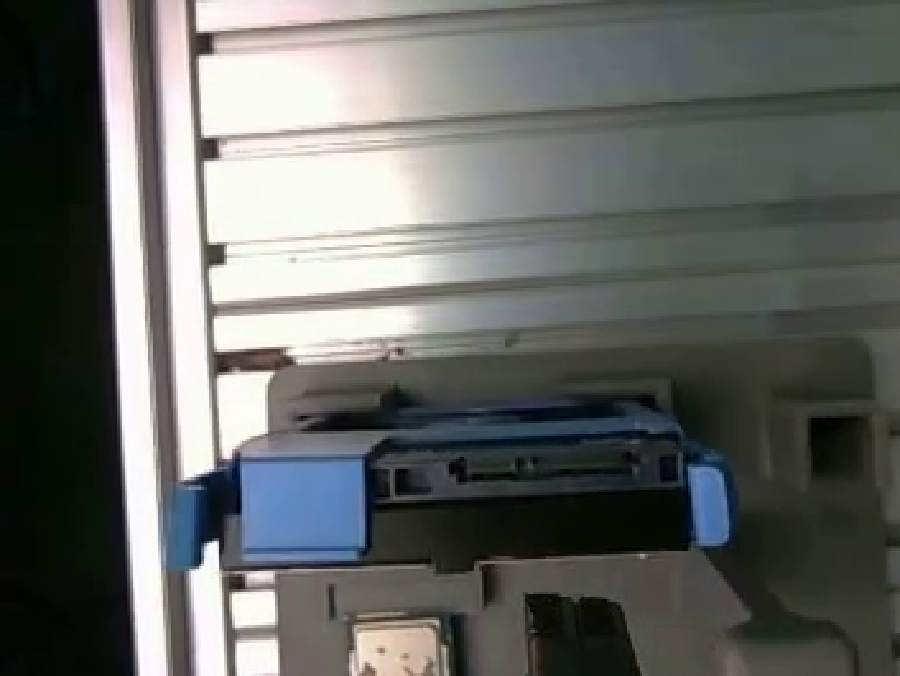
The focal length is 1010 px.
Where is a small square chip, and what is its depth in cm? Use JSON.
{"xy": [399, 664], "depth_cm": 34.6}
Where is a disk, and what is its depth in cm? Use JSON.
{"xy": [518, 488], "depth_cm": 21.3}
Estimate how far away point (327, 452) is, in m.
0.217
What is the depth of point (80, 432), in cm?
120.1
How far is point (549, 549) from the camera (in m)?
0.212
